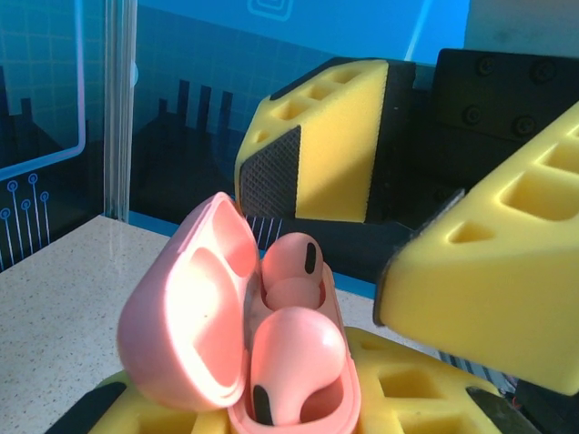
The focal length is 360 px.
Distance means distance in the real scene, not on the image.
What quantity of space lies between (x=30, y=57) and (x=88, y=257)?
0.32m

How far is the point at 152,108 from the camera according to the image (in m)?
0.69

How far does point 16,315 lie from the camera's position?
47.5cm

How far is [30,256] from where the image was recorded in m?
0.58

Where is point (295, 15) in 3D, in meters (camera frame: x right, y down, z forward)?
(0.010, -0.335, 0.585)

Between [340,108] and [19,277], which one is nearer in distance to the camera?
[340,108]

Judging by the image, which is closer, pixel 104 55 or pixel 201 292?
pixel 201 292

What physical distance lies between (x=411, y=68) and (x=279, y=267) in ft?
0.28

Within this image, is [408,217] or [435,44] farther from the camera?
[435,44]

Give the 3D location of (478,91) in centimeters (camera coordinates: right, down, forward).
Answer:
(6.1, -4.1, 11.4)

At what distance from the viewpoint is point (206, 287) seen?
0.06 metres

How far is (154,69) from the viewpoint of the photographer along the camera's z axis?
2.164 feet

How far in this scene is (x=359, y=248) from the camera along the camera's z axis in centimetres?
73.3

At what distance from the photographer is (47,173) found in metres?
0.59

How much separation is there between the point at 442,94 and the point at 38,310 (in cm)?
57.2

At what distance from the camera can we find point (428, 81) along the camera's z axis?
0.441 ft

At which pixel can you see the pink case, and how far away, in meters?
(180,327), 0.048 meters

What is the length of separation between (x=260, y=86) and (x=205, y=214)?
613 millimetres
